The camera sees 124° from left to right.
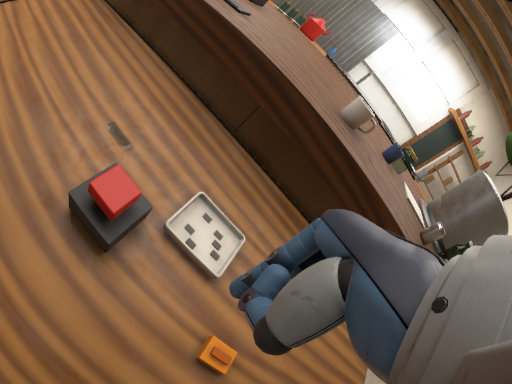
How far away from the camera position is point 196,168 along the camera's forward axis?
521 mm

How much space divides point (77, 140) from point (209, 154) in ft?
1.02

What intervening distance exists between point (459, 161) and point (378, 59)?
2238 mm

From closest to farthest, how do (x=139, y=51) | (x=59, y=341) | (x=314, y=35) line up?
(x=59, y=341) < (x=139, y=51) < (x=314, y=35)

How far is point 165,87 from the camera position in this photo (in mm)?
574

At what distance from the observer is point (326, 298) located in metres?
0.07

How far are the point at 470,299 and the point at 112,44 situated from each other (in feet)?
2.63

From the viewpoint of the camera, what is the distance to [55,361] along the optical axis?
176 millimetres

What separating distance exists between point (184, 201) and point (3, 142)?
387mm

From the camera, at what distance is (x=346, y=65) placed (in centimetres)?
306.0

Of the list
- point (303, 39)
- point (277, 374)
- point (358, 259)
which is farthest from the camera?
point (303, 39)

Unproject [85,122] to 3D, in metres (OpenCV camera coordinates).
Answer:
(-0.342, -0.139, 0.373)

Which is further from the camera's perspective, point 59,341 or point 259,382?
point 259,382

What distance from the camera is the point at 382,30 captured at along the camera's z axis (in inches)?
99.77

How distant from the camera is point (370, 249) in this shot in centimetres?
7.0

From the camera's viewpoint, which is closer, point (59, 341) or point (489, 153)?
point (59, 341)

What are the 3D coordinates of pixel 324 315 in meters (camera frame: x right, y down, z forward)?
(0.023, 0.041, 0.069)

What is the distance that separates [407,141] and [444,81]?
122.0 cm

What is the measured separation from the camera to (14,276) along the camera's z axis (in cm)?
19.0

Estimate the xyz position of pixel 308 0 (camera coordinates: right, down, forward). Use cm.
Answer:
(80.1, -292.2, 271.1)

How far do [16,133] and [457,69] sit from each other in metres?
4.48

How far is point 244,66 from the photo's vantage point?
1.843 ft

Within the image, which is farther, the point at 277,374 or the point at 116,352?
the point at 277,374
